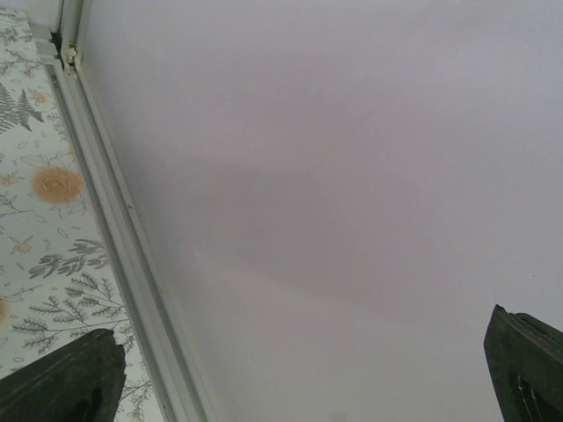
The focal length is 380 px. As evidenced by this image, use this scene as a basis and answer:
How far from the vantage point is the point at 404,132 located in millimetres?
200

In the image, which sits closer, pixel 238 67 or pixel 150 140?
pixel 238 67

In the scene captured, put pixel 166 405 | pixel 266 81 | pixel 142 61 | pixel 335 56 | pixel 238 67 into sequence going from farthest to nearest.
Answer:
1. pixel 142 61
2. pixel 166 405
3. pixel 238 67
4. pixel 266 81
5. pixel 335 56

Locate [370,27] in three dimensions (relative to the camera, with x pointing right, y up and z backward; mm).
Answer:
(49, 100, -205)

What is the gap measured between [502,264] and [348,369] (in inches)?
5.15

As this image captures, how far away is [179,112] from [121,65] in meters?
0.142

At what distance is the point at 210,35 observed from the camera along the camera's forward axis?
0.314 m

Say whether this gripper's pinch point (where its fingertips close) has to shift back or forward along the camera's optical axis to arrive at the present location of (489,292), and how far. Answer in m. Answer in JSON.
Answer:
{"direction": "forward", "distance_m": 0.083}

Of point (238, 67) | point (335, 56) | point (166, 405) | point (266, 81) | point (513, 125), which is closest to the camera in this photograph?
point (513, 125)

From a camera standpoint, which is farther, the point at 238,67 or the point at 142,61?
the point at 142,61

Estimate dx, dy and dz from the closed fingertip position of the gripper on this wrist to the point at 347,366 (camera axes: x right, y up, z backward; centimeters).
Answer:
(4.0, -7.1, -16.0)

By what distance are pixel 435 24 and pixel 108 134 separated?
43.9 cm

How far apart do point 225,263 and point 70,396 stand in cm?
27.4

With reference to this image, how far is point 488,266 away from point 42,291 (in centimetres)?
36.5

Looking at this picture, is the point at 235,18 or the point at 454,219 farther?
the point at 235,18

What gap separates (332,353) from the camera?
26.4 centimetres

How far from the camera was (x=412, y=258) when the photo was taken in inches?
8.15

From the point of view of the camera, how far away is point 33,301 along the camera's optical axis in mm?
343

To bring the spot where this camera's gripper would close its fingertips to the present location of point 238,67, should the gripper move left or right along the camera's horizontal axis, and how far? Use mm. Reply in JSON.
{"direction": "left", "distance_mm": 38}

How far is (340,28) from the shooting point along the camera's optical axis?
21.9 cm

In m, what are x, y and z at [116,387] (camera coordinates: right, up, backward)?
(-0.040, -0.043, -0.092)

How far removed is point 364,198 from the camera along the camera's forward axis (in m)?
0.225

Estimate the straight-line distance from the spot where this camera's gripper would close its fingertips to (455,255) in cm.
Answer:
12.6

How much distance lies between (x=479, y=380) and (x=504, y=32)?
16.7 cm

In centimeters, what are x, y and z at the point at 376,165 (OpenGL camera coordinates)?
(5.5, 2.6, -21.5)

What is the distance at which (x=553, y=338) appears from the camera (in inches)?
2.87

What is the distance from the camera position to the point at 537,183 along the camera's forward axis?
6.16 inches
